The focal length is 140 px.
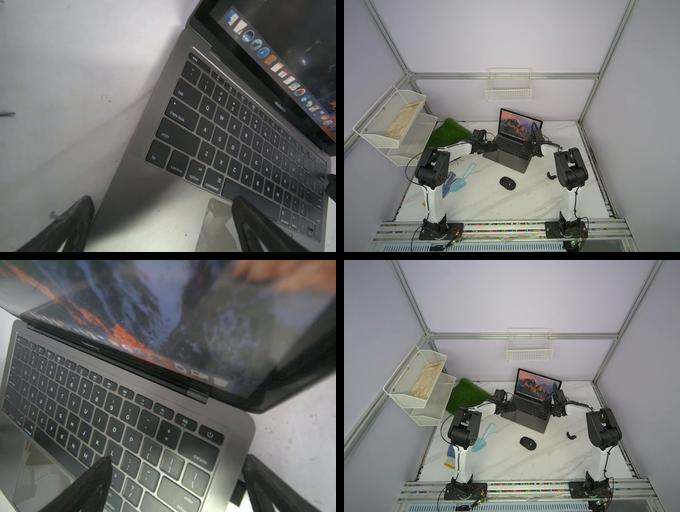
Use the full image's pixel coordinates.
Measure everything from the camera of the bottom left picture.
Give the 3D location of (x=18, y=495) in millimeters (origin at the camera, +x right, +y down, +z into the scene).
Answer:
(-192, 133, 196)

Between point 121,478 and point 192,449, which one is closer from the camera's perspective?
point 192,449

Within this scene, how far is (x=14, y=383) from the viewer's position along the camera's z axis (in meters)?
0.198

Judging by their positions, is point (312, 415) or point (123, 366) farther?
point (123, 366)

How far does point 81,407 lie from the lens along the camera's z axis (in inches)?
5.83

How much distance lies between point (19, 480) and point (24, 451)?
1.57 inches

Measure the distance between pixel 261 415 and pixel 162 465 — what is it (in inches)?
3.14

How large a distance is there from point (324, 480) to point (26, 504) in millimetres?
302

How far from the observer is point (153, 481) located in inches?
4.46

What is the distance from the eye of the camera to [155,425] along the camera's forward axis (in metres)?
0.116

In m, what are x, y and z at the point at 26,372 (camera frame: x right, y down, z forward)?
(-0.178, -0.016, 0.187)

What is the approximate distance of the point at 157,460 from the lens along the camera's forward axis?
0.113 m

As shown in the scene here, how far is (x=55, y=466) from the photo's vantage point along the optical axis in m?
0.166

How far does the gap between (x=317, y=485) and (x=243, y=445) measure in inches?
1.72

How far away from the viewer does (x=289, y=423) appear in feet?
0.280

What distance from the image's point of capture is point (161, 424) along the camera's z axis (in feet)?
0.374

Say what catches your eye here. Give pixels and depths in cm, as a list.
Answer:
- wireless mouse receiver (236, 492): 9.8 cm

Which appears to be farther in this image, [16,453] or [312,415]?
[16,453]
